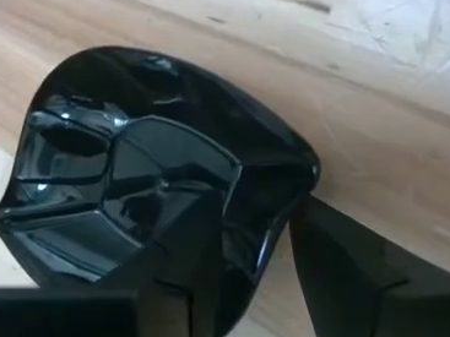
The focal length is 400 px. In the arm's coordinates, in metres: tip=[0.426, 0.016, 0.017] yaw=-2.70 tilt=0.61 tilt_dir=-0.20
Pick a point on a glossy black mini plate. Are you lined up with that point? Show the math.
Glossy black mini plate: pixel (152, 180)
Where the gripper would land if it went straight down: (256, 205)
Gap right in the picture ≈ -0.026 m
Gap up in the picture ≈ 0.007 m
Picture right, in the arm's axes = (cos(yaw), sin(yaw)) = (cos(-2.70), sin(-2.70)) = (-0.904, -0.427)
Picture up, in the arm's axes = (-sin(yaw), cos(yaw)) = (0.427, -0.904)
Move = gap right · picture right + gap up · picture up = -0.026 · (-0.904, -0.427) + 0.007 · (0.427, -0.904) = (0.026, 0.005) m
Target = tip + move = (0.426, 0.016) + (0.026, 0.005) = (0.452, 0.021) m
Length of the move = √(0.026² + 0.005²) = 0.026 m
Lined up (within 0.02 m)? 0.026 ≥ 0.02, so no
